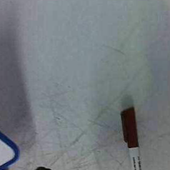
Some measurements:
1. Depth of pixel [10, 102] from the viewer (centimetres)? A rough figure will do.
Its depth is about 28 cm.
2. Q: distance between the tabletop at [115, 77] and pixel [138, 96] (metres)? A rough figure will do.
Roughly 0.04 m in a straight line.
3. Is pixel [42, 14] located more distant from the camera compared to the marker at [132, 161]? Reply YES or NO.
YES
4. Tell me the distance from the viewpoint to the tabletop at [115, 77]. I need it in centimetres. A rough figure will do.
That's 24 cm.
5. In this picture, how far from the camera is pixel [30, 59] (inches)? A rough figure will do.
It's roughly 12 in from the lens.
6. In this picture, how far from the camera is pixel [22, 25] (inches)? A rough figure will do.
Roughly 13 in from the viewpoint.
